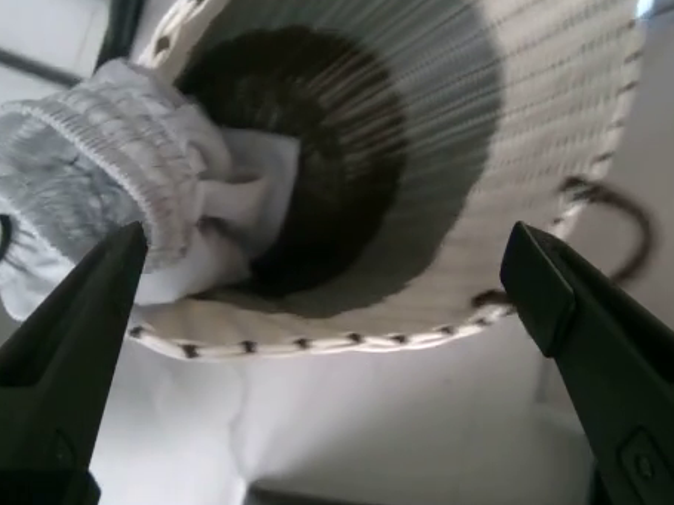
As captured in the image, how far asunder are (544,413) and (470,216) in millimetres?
645

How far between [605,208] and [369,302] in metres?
0.70

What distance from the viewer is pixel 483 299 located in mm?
388

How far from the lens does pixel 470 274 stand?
17.42 inches

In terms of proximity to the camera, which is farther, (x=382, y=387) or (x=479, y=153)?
(x=382, y=387)

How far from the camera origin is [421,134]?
654 millimetres

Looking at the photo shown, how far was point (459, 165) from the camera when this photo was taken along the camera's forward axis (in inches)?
22.88

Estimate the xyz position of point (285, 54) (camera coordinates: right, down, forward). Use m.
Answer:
(-0.067, -0.252, 0.598)

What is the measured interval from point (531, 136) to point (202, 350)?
0.40 meters

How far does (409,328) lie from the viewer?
361mm

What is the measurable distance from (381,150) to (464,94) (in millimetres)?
143

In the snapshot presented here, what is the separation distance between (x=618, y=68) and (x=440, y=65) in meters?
0.21

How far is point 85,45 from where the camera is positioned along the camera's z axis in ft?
2.01

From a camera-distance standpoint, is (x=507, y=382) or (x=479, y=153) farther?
(x=507, y=382)

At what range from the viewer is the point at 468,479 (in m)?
0.91

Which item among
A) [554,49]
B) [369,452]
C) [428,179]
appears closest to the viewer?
[554,49]

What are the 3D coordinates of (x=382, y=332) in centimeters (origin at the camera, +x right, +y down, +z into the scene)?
(3.1, 5.5, 33.9)

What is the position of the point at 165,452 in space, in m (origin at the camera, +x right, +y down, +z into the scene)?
(-0.243, 0.282, 0.654)

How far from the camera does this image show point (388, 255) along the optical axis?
1.933ft

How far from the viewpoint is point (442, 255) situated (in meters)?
0.51

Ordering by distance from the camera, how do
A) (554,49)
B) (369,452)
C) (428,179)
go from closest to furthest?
(554,49)
(428,179)
(369,452)

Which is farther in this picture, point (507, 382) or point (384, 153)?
point (507, 382)

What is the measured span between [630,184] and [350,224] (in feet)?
1.97
